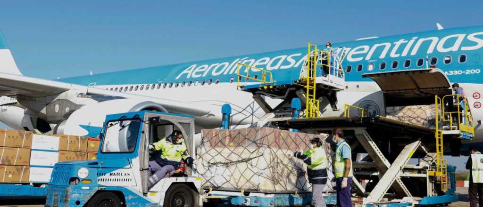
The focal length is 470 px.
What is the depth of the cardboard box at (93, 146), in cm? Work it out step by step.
Edges: (93, 137), (93, 152)
Actual span ≈ 31.1 cm
Span in pixels = 152 − 137 = 15 px
Distance = focal length × actual span / span in pixels = 470 × 31.1 / 15 = 974.5 cm
